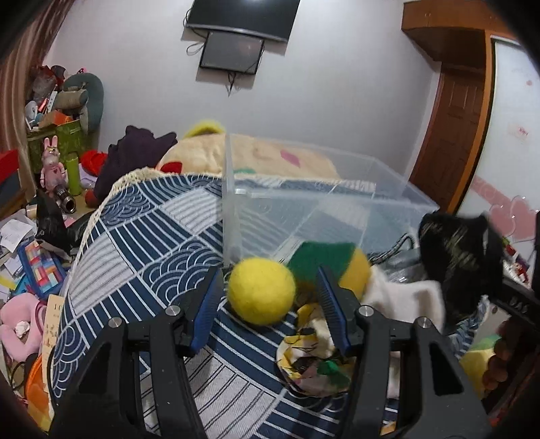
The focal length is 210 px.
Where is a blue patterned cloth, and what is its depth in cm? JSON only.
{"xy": [156, 238], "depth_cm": 18.8}
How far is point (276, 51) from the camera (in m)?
1.15
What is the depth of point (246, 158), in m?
0.28
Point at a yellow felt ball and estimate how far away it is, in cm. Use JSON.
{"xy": [261, 285], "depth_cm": 12.6}
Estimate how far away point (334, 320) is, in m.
0.08
